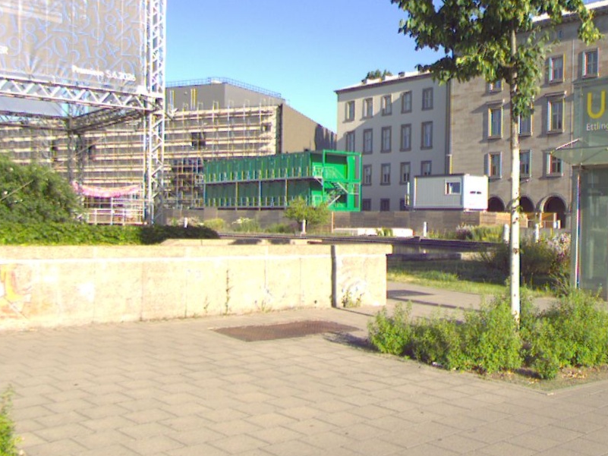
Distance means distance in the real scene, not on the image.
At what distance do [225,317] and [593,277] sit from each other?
26.7 ft

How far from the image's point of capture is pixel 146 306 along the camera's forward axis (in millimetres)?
9751

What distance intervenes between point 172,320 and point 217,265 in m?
1.06

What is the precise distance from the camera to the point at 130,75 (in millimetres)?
16560

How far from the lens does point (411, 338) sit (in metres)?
7.91

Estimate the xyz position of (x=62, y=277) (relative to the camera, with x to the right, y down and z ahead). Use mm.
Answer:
(-2783, 558, 9106)

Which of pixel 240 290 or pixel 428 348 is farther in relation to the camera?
pixel 240 290

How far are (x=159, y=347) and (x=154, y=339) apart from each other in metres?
0.47

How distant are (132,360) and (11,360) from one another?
1.01 metres

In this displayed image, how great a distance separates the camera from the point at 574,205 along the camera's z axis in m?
14.7

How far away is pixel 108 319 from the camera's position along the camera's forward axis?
943 cm

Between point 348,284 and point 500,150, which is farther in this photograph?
point 500,150

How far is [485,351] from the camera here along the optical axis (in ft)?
23.2

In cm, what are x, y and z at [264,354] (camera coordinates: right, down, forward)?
(-37, 121, 751)

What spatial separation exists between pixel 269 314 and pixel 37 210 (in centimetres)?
785

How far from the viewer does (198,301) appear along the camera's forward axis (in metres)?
10.2

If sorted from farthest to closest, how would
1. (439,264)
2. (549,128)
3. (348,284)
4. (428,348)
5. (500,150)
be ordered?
(500,150) > (549,128) > (439,264) > (348,284) > (428,348)

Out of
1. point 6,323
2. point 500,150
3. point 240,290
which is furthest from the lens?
point 500,150

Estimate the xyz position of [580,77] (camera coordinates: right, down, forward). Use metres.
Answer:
(5.56, -2.91, 14.65)

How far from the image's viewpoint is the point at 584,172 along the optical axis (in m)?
14.6

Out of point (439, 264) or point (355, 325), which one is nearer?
point (355, 325)

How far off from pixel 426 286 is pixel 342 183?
64.2 m

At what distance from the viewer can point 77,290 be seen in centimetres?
923
